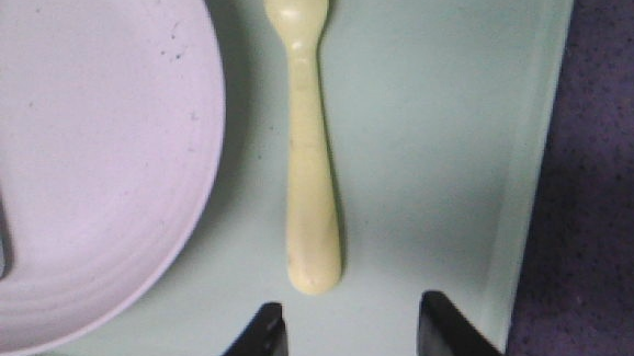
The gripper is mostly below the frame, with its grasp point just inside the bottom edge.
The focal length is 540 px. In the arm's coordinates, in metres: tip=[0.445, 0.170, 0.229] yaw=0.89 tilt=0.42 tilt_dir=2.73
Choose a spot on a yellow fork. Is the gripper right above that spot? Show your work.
Yellow fork: pixel (302, 127)
Going straight down, the gripper lands at: (390, 280)
Gap right in the image ≈ -0.033 m
Gap up in the image ≈ 0.063 m
Image right, in the arm's axes = (cos(yaw), sin(yaw)) = (cos(0.89), sin(0.89)) = (0.629, 0.777)
Image up, in the arm's axes = (-sin(yaw), cos(yaw)) = (-0.777, 0.629)
Move = gap right × image right + gap up × image up = -0.033 × (0.629, 0.777) + 0.063 × (-0.777, 0.629) = (-0.070, 0.014) m
New position = tip + move = (0.445, 0.170) + (-0.070, 0.014) = (0.375, 0.184) m
Distance to move = √((-0.070)² + 0.014²) = 0.071 m
Lined up (within 0.02 m)? 0.071 ≥ 0.02, so no
